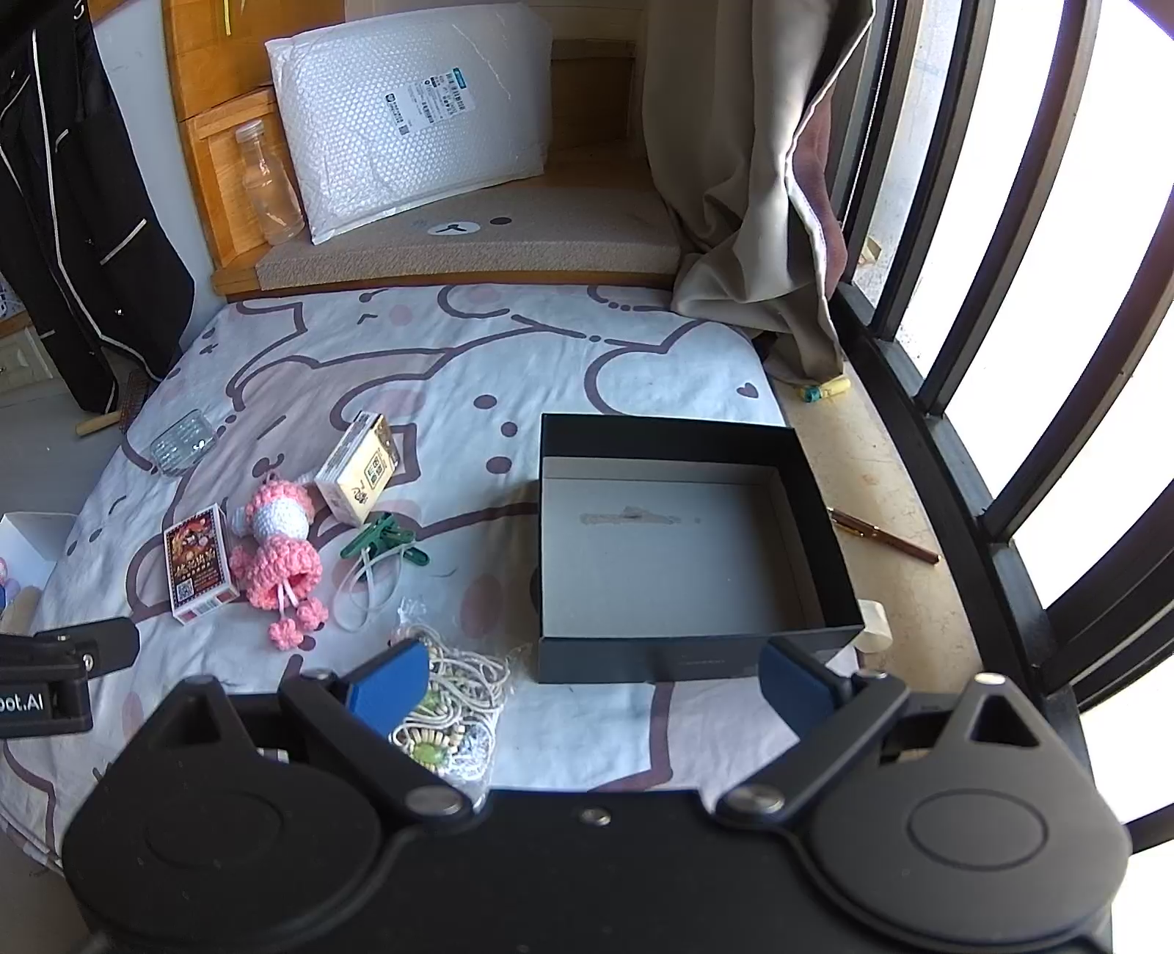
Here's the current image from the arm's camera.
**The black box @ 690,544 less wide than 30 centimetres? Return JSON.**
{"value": true}

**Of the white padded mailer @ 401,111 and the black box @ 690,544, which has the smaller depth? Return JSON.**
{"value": "black box"}

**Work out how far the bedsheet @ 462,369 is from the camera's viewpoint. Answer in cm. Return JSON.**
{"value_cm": 52.4}

